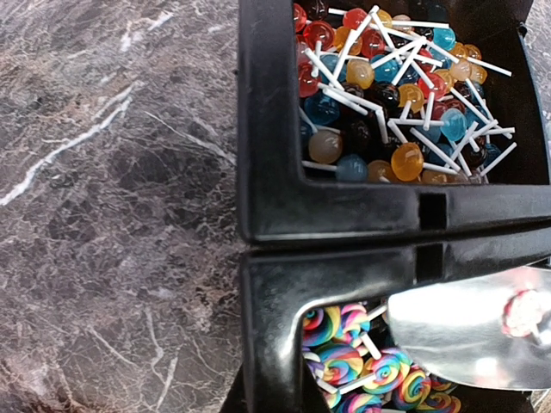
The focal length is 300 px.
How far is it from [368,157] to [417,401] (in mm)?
131

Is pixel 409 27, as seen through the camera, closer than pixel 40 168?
Yes

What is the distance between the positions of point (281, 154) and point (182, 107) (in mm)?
137

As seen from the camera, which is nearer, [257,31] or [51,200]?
[257,31]

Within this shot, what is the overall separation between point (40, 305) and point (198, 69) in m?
0.190

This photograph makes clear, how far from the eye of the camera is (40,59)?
0.164m

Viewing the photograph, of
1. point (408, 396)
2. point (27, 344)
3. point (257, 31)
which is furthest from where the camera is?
point (27, 344)

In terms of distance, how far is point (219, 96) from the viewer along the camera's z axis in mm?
166

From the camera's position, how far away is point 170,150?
0.163 metres

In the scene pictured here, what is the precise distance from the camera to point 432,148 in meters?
0.124

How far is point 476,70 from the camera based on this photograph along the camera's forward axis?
13.2 centimetres

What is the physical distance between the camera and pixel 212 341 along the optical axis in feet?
0.512

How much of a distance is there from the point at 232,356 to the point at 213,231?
0.074 m

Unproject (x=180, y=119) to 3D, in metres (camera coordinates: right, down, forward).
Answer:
(-0.052, -0.052, 0.164)

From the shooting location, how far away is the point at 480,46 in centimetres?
13.2

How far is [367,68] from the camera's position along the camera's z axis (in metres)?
0.120

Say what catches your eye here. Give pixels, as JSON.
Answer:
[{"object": "scoop", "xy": [465, 335]}]

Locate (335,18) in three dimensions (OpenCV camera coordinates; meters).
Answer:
(0.034, -0.095, 0.125)
